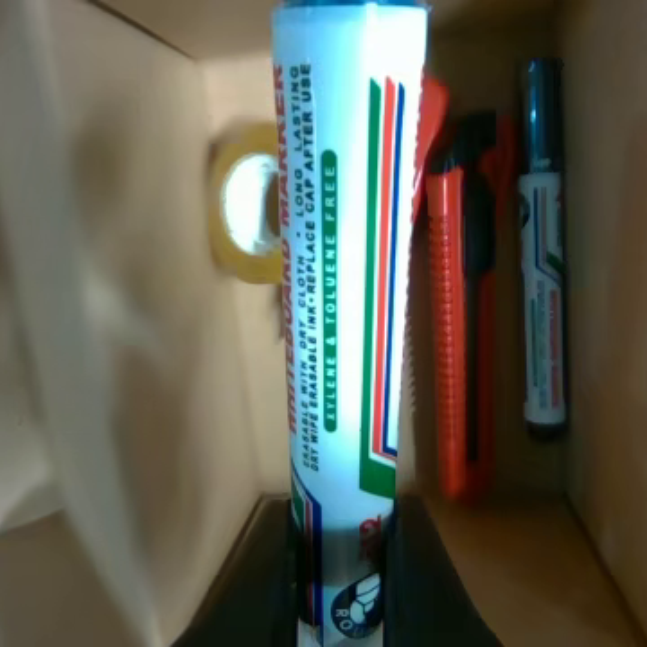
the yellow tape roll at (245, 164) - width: 2.1 centimetres
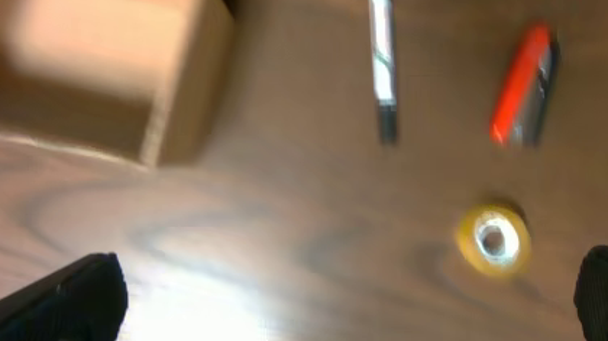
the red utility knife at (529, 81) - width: 3.9 centimetres
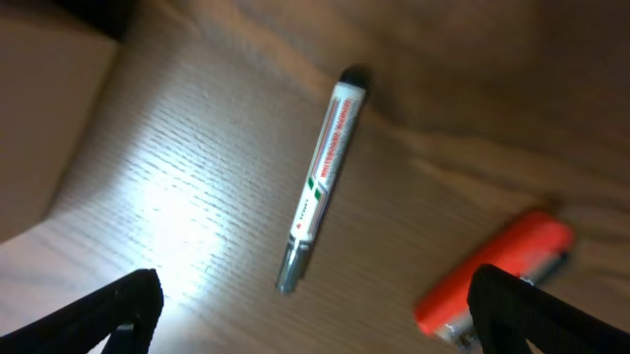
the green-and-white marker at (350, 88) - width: 1.5 centimetres
